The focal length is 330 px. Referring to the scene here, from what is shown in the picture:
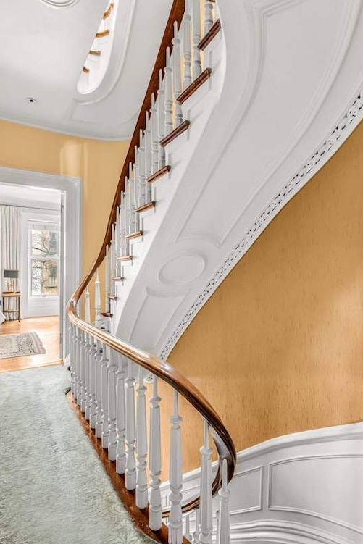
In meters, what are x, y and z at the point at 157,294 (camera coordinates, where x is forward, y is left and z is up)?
(2.90, 0.21, -0.20)

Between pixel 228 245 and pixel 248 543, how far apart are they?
231cm

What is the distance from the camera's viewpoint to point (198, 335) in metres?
3.35

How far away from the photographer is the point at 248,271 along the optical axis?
2710 millimetres

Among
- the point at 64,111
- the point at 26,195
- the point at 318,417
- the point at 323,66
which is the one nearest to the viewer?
the point at 323,66

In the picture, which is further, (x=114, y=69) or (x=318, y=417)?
(x=114, y=69)

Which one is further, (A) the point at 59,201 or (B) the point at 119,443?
(A) the point at 59,201

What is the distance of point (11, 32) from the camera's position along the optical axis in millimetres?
2766

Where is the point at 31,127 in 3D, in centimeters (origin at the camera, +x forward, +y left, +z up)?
(394, 180, 174)

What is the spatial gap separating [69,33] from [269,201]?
2254mm

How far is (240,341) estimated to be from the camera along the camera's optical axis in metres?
2.83

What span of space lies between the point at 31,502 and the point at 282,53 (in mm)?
2458

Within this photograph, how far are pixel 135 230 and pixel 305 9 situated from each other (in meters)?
1.74

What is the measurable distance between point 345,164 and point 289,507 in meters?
2.27

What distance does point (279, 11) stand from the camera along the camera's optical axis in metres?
1.40

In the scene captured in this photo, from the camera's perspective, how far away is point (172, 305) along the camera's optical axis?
3106 millimetres

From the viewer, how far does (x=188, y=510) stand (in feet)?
7.10

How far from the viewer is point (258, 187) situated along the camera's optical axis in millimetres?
2179

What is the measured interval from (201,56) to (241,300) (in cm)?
182

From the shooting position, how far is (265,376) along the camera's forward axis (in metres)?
2.55

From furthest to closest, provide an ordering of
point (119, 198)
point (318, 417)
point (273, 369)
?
point (119, 198) → point (273, 369) → point (318, 417)

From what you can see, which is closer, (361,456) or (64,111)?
(361,456)

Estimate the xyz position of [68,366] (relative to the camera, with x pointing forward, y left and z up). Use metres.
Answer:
(3.72, 1.29, -1.08)
